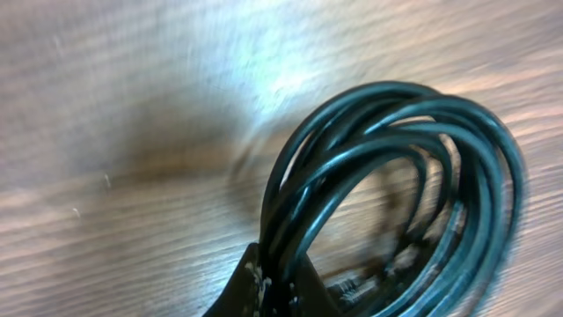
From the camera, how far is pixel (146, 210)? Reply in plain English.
Somewhere near 5.3 inches.
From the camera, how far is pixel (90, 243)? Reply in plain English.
Close to 5.2 inches.
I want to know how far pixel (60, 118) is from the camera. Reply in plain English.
Looks like 4.8 inches.
